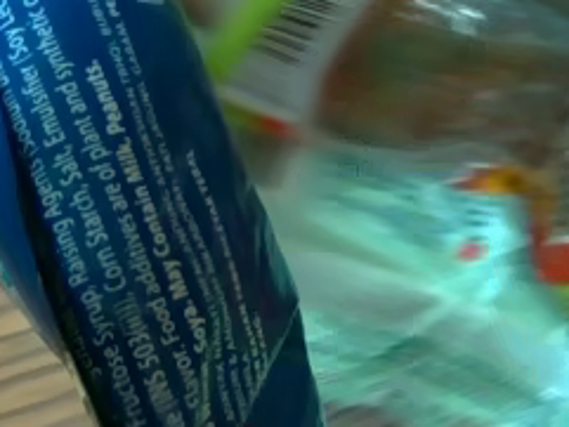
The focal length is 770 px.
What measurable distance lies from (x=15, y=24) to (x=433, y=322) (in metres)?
0.145

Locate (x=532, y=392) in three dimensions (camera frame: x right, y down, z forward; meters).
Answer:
(0.060, 0.044, 0.201)

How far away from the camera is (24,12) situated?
70 millimetres

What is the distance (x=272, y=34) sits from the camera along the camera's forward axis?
7.46 inches

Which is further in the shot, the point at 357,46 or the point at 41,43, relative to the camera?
the point at 357,46

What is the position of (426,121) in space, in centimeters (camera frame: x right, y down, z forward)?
(3.3, -2.2, 18.6)

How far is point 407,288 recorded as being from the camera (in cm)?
19.2

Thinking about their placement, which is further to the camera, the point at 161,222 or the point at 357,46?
the point at 357,46

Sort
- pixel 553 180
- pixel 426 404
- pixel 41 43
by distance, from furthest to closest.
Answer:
1. pixel 426 404
2. pixel 553 180
3. pixel 41 43

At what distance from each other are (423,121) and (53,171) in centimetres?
12.8

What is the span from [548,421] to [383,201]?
72 mm

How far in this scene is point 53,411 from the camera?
216 millimetres

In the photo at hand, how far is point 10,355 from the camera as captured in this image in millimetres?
212

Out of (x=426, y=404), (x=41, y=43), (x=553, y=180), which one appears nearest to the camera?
(x=41, y=43)

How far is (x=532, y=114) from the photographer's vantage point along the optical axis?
18.1 centimetres

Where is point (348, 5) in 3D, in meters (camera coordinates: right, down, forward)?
(0.015, -0.049, 0.183)

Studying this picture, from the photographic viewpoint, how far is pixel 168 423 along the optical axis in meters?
0.074

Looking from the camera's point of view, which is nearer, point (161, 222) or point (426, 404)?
point (161, 222)

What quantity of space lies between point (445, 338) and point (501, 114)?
0.056m

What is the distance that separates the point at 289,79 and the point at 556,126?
0.202 ft

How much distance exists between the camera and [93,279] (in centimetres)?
7.2

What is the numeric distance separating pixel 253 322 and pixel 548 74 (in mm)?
122

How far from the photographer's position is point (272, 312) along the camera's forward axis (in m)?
0.085
